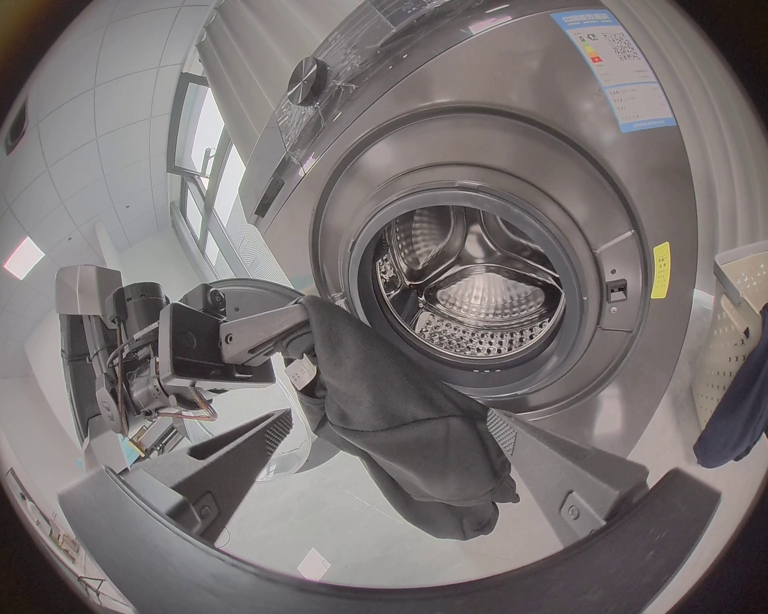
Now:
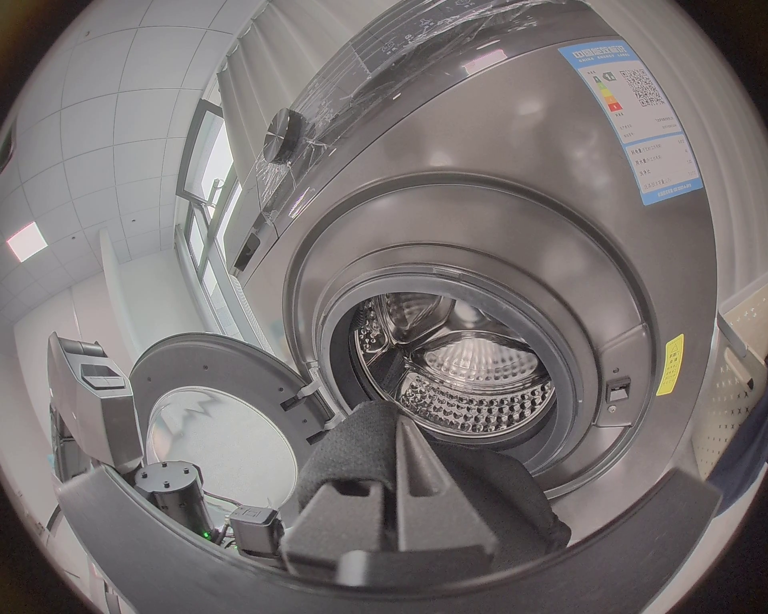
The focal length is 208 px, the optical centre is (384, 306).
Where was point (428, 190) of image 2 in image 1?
[448, 119]
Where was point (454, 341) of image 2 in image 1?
[464, 278]
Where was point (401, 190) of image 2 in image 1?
[425, 120]
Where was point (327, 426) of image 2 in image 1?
hidden
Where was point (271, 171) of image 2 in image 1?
[296, 114]
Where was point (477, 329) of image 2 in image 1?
[487, 263]
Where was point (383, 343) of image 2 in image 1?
[397, 284]
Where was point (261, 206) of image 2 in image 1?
[287, 146]
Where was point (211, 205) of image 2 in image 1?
[205, 176]
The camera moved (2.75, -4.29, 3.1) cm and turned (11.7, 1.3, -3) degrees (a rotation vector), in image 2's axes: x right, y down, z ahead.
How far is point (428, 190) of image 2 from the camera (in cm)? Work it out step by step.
In image 1: (448, 119)
Lens distortion: too large to triangulate
Depth by eye ~ 13.3 cm
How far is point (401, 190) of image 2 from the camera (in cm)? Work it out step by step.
In image 1: (425, 120)
Lens distortion: too large to triangulate
Depth by eye ~ 14.3 cm
